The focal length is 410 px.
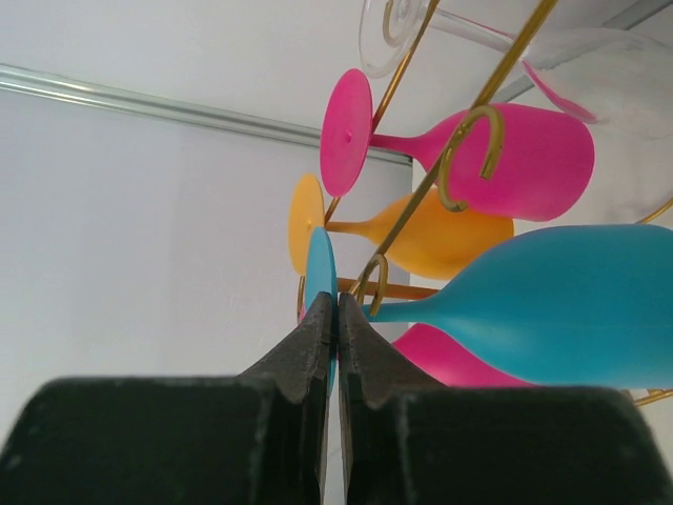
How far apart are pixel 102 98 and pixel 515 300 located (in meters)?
0.736

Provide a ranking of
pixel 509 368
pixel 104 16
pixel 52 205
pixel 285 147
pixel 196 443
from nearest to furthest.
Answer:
pixel 196 443 → pixel 509 368 → pixel 104 16 → pixel 52 205 → pixel 285 147

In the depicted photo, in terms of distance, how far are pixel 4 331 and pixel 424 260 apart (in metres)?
0.646

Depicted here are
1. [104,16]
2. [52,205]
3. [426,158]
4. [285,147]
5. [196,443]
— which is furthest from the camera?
[285,147]

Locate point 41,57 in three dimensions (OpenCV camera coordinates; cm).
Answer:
(-43.9, -28.7, 59.8)

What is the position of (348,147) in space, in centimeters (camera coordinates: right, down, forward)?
(0.5, -6.3, 24.8)

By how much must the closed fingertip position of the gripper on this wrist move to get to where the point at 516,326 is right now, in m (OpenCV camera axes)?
(0.073, 0.013, 0.016)

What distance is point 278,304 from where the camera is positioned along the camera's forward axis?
2.501 feet

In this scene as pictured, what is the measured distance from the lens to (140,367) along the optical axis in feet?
2.197

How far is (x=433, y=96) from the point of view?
654 mm

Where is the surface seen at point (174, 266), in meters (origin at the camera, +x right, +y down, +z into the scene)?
(-0.285, 0.025, 0.705)

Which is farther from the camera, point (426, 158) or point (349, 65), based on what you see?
point (349, 65)

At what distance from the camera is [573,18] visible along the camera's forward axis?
469 mm

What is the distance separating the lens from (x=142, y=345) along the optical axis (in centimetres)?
67.4

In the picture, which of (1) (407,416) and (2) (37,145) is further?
(2) (37,145)

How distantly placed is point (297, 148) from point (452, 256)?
0.556 metres

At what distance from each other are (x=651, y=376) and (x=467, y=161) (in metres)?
0.156

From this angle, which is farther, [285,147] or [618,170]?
[285,147]

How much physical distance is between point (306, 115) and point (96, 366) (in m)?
0.548

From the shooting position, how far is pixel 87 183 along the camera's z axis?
66.9 centimetres

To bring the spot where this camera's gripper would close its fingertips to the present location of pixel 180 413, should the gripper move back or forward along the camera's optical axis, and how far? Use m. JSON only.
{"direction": "back", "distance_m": 0.117}

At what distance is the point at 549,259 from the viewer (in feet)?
0.561

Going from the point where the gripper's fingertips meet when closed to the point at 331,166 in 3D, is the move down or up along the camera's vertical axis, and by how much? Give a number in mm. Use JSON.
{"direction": "up", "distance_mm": 72}

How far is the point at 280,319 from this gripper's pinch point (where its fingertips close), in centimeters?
63.1

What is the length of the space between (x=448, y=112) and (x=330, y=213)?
1.695 ft

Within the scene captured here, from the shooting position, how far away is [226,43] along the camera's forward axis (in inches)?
21.53

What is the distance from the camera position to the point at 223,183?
2.455 ft
